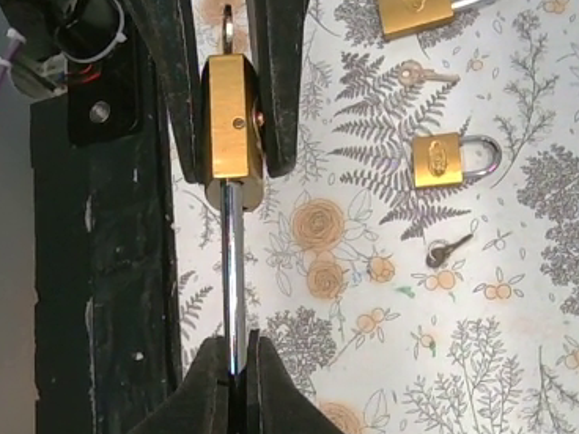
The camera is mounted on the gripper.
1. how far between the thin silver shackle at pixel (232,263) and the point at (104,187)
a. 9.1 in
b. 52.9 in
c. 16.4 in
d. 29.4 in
c.
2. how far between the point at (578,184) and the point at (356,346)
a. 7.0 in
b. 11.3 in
a.
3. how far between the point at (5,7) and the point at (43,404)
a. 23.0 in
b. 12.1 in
b.
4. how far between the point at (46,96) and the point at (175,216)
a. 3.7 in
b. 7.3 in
b.
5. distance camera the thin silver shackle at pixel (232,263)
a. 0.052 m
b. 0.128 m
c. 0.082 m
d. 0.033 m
b.
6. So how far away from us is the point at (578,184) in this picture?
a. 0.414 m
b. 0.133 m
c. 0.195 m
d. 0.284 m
a.
